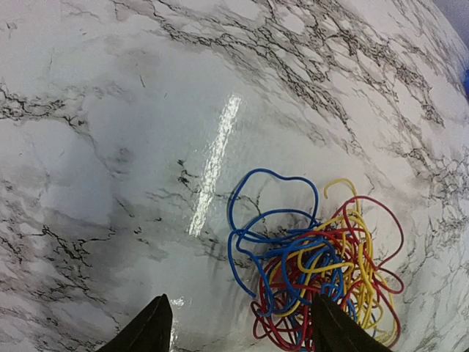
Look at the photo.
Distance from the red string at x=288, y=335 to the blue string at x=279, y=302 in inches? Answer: 1.3 inches
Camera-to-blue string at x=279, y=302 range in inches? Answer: 5.7 inches
